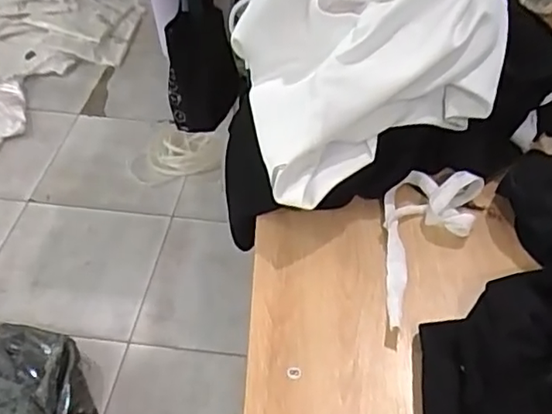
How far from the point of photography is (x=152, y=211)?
1.654m

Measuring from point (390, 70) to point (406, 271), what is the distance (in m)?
0.193

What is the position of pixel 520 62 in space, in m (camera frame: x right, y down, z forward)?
(0.261, -0.154, 0.646)

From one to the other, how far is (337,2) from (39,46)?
161.3cm

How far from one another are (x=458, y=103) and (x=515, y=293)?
213 mm

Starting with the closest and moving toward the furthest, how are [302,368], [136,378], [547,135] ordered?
1. [302,368]
2. [547,135]
3. [136,378]

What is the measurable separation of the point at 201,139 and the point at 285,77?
3.568 feet

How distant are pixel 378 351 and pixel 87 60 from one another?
5.834ft

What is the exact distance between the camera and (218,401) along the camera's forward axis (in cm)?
121.8

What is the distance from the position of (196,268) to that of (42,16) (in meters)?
1.148

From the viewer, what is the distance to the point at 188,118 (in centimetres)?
139.5

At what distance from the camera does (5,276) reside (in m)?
1.459

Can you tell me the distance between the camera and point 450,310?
53.6 cm

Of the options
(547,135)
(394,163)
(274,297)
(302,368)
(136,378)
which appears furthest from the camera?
(136,378)

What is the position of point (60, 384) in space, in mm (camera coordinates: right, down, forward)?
(-427, 354, 1206)

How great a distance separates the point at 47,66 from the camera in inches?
79.09

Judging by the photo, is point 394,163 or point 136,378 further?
point 136,378

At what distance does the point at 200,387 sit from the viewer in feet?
4.096

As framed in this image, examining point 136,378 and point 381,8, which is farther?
point 136,378

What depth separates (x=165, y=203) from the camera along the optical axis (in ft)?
5.436

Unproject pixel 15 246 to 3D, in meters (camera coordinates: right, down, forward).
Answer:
(-0.650, 0.100, 1.543)

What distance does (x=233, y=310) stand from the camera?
1395 millimetres
